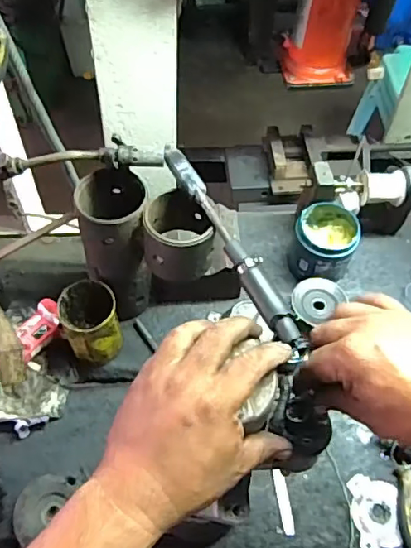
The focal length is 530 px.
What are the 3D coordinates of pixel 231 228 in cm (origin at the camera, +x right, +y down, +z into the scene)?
(3.9, -7.0, 79.9)

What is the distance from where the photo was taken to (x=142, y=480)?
14.44 inches

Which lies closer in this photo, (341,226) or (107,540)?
(107,540)

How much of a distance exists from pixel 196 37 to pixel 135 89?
1.965 meters

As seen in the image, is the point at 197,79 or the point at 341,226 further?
the point at 197,79

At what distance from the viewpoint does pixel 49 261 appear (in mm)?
861

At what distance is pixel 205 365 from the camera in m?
0.390

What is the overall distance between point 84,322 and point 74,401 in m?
0.111

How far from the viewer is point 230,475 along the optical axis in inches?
15.27

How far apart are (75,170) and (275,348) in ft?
1.656

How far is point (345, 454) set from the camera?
0.710 meters

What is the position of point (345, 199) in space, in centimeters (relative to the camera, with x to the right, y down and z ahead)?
(21.5, -11.6, 82.2)

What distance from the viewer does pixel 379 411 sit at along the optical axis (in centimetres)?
36.8

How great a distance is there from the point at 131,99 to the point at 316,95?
168.0 cm

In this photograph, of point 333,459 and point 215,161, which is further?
point 215,161

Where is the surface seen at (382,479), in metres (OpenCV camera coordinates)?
(0.224, 0.261, 0.712)

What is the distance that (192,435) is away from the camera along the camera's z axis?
366 millimetres

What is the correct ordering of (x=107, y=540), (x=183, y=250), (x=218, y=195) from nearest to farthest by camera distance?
(x=107, y=540) → (x=183, y=250) → (x=218, y=195)

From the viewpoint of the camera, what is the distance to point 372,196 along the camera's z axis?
806 millimetres

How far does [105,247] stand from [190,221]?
0.112 metres

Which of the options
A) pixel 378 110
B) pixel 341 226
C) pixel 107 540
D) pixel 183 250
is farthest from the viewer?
pixel 378 110

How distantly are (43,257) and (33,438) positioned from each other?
28.8 cm

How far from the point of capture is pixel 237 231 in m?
0.801
